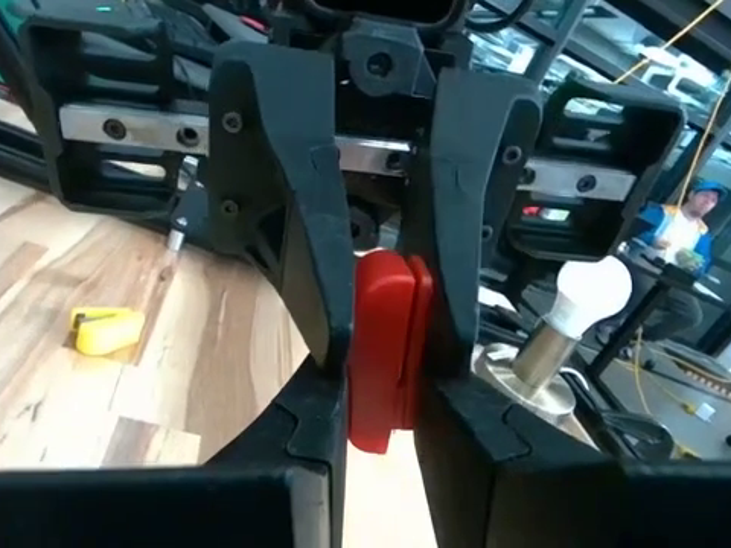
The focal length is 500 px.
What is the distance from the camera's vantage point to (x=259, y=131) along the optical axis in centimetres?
11.7

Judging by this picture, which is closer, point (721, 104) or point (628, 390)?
point (628, 390)

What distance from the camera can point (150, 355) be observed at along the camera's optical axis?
0.976 feet

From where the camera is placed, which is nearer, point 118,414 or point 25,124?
point 118,414

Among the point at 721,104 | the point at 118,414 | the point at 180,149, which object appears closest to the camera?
the point at 180,149

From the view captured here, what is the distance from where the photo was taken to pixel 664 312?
307.6 cm

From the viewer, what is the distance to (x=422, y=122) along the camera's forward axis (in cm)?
15.1

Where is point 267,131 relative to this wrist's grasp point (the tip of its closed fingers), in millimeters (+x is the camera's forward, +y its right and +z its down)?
(3, -27, -52)

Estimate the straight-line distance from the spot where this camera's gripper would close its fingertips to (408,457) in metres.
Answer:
0.25

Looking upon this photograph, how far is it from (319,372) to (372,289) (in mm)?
17

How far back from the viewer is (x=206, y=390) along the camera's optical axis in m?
0.29

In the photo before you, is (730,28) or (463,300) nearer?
(463,300)

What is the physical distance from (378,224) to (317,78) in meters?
0.06

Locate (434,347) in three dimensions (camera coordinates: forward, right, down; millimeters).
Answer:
(90, 12, 13)

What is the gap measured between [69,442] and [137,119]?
0.17 metres

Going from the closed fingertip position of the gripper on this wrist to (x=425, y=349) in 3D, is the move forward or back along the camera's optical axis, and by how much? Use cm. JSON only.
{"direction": "back", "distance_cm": 1.8}

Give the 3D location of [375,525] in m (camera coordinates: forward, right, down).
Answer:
(0.269, 0.005, 0.138)

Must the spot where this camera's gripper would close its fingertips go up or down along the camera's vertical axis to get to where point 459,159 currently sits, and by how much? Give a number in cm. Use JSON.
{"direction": "up", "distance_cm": 4.6}

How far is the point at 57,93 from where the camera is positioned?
130 mm

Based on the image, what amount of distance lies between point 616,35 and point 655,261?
159.3 centimetres

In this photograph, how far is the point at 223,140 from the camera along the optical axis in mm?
126

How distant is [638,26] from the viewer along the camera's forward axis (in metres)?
3.23

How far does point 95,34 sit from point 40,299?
0.23 m

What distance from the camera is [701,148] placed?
3556 millimetres

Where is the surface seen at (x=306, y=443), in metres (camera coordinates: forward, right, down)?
(0.063, -0.008, 0.022)

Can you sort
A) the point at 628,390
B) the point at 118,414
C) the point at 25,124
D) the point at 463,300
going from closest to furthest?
the point at 463,300 → the point at 118,414 → the point at 25,124 → the point at 628,390
